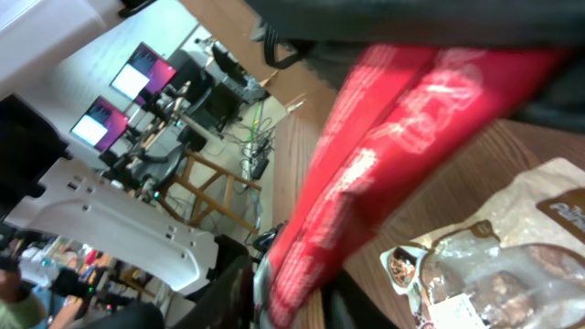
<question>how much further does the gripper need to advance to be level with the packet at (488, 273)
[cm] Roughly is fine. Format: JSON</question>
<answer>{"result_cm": 14}</answer>
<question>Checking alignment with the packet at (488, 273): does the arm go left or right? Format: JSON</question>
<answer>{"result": "right"}</answer>
